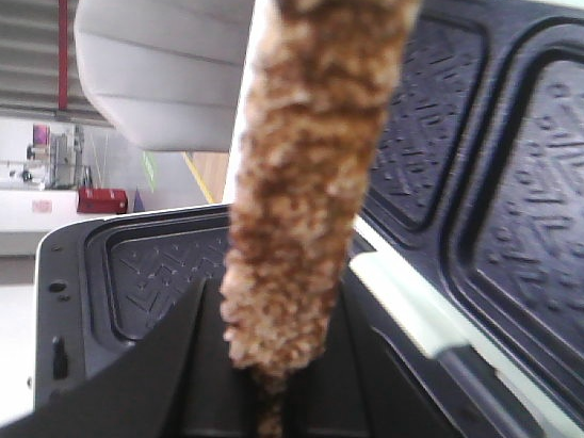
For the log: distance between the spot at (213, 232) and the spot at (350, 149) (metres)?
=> 0.28 metres
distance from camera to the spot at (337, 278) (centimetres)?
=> 8 centimetres
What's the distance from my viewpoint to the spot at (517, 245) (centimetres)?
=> 23 centimetres
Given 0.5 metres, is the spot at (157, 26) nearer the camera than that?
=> no
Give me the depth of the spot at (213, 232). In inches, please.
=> 13 inches
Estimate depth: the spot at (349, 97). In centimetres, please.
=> 6 centimetres
